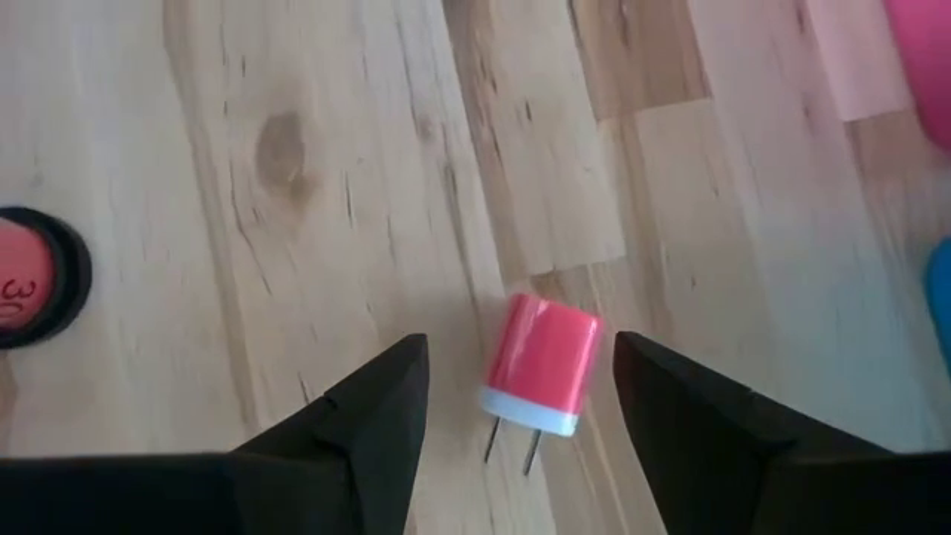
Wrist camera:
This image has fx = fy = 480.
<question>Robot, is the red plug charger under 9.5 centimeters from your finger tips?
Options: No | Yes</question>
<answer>Yes</answer>
